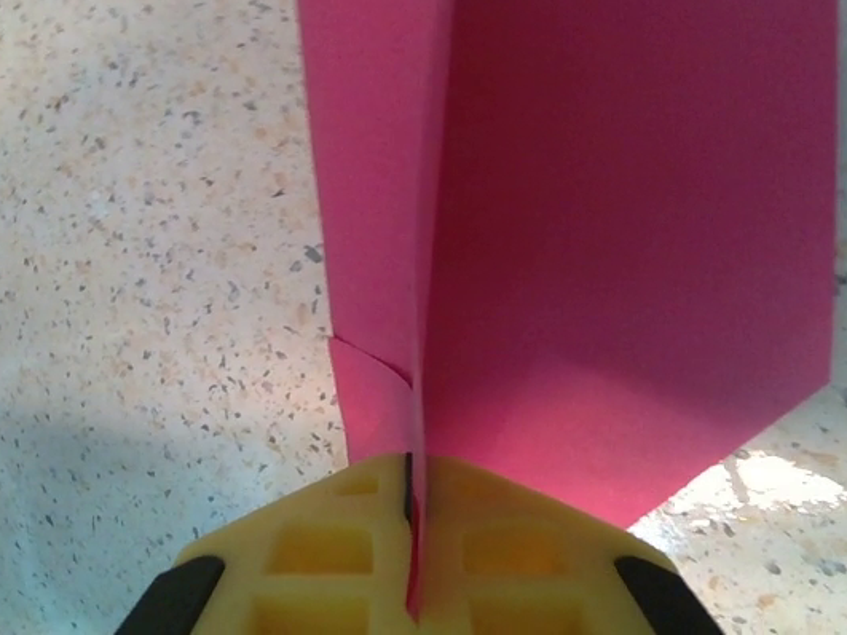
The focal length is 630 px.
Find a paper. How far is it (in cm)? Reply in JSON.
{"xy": [606, 40], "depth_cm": 9.7}
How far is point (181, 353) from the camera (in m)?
0.167
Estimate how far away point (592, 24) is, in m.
0.098
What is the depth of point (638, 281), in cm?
10.2
